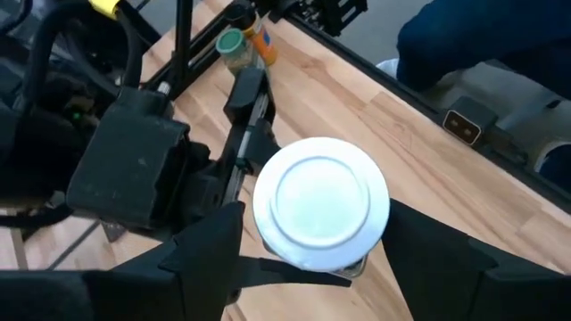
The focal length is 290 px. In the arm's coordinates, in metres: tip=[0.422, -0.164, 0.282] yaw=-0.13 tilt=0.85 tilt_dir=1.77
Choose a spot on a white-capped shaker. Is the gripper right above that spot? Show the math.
White-capped shaker: at (321, 204)
Spot straight below the gripper: (314, 213)
Offset right in the image ~ 0.007 m
Offset up in the image ~ -0.002 m
Image right, in the arm's axes = (cos(yaw), sin(yaw)) = (cos(-0.13), sin(-0.13)) = (0.992, -0.130)
Image up, in the arm's axes = (-sin(yaw), cos(yaw)) = (0.130, 0.992)
Move = offset right * image right + offset up * image up = 0.007 * (0.992, -0.130) + (-0.002) * (0.130, 0.992) = (0.007, -0.003) m
Goal = tip + move = (0.422, -0.164) + (0.007, -0.003) = (0.429, -0.167) m
Distance to move = sqrt(0.007**2 + (-0.003)**2) = 0.008 m
Lined up (within 0.02 m)? 0.008 < 0.02, so yes
